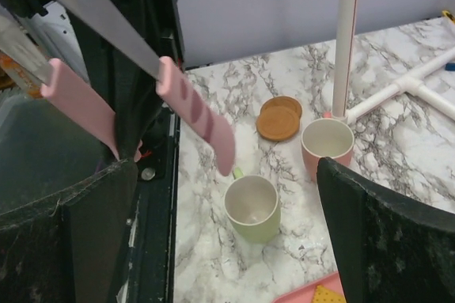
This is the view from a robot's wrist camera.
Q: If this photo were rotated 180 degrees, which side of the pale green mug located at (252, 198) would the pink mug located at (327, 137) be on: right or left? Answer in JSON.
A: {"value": "left"}
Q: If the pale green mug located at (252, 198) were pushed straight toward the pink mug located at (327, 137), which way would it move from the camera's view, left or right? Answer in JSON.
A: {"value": "right"}
